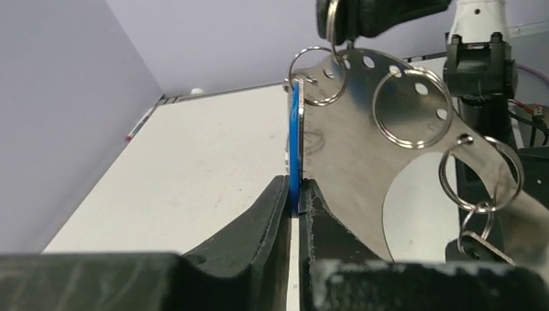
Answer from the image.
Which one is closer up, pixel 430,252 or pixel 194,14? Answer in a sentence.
It looks like pixel 430,252 is nearer.
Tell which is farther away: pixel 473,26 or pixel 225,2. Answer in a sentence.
That's pixel 225,2.
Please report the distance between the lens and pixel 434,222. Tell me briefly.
About 478 mm.
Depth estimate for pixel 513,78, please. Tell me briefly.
Maybe 453 mm.
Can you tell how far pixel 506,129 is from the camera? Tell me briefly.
504 mm.
